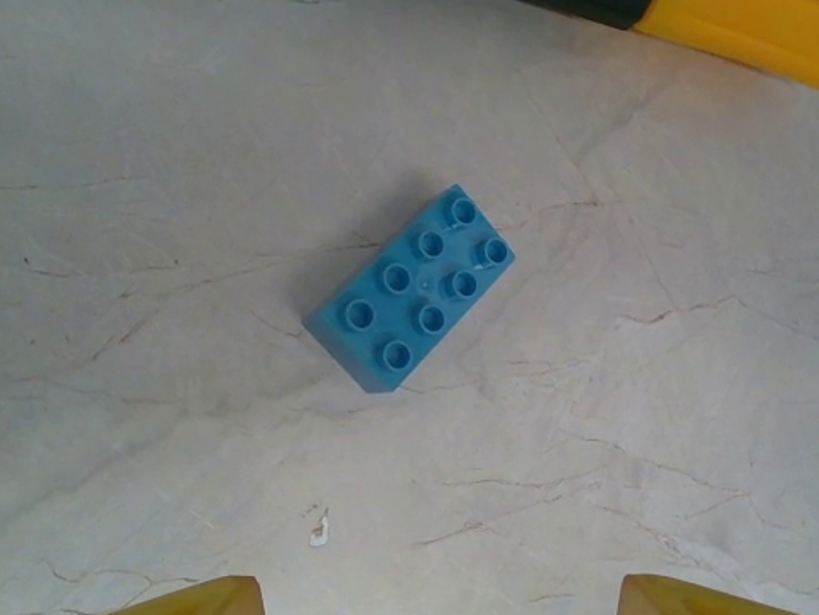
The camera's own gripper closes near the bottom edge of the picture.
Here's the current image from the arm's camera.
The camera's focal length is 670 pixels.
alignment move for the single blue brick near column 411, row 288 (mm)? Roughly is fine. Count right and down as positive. [-7, -5]
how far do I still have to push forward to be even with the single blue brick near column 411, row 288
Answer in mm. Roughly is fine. 122
